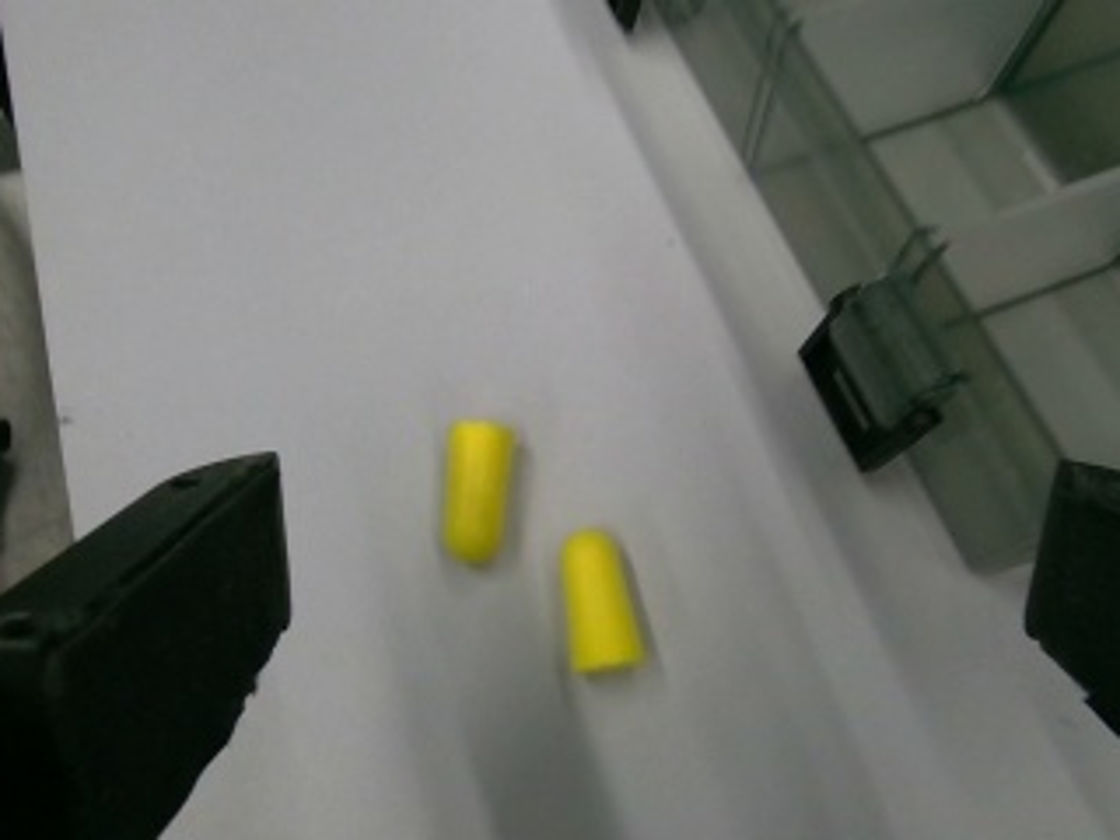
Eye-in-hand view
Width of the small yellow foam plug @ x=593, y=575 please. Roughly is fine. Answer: 0.01 m
